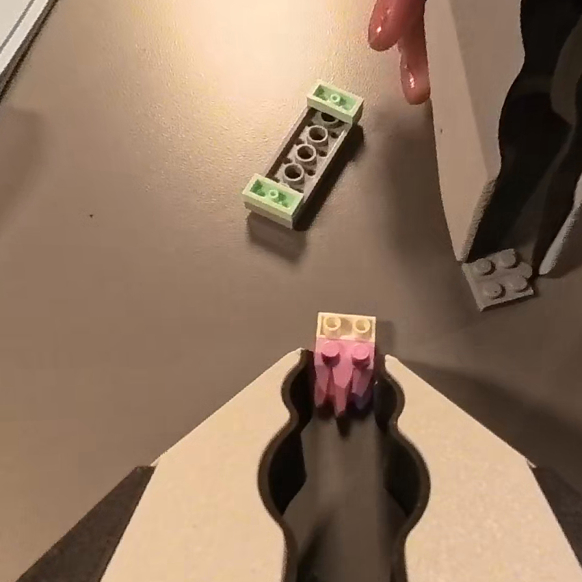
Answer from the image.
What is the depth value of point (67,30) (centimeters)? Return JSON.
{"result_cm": 21.5}
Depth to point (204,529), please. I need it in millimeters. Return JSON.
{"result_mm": 79}
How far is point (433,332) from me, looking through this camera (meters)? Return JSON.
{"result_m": 0.158}
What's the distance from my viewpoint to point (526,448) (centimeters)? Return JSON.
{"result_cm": 13.9}
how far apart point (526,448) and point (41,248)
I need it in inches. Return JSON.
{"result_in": 5.9}
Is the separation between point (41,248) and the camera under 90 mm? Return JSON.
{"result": false}
